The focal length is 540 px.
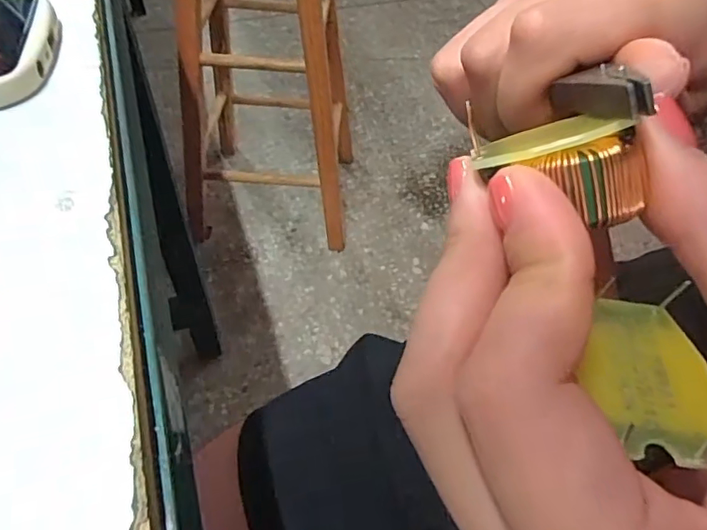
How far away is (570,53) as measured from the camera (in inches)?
4.77

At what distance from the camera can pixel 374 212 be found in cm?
118.6

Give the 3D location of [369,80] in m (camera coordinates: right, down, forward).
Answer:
(0.045, -0.519, 1.471)

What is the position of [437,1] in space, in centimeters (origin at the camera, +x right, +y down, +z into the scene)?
(29.2, -92.4, 180.7)

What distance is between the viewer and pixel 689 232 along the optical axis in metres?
0.092

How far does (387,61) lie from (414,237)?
0.678 meters

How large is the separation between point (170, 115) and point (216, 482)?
1.144m

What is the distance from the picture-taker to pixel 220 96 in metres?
1.116

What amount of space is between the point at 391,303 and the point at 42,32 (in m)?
0.852

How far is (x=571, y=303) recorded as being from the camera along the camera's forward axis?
8.2cm

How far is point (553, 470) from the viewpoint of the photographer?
75 mm

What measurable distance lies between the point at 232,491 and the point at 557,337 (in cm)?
35.2

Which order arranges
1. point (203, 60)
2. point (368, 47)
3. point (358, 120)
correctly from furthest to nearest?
point (368, 47) > point (358, 120) > point (203, 60)

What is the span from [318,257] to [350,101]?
0.544 metres

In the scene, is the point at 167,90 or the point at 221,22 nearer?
the point at 221,22

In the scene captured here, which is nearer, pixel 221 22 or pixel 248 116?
pixel 221 22

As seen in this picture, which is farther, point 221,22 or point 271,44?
point 271,44

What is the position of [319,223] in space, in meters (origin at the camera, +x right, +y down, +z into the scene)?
(-0.071, -0.092, 1.159)

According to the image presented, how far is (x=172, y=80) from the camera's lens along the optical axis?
1.463m

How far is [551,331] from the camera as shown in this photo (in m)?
0.081

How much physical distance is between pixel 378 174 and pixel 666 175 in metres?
1.216

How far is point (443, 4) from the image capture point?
1.782 m

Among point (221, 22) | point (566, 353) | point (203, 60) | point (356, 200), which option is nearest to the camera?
point (566, 353)
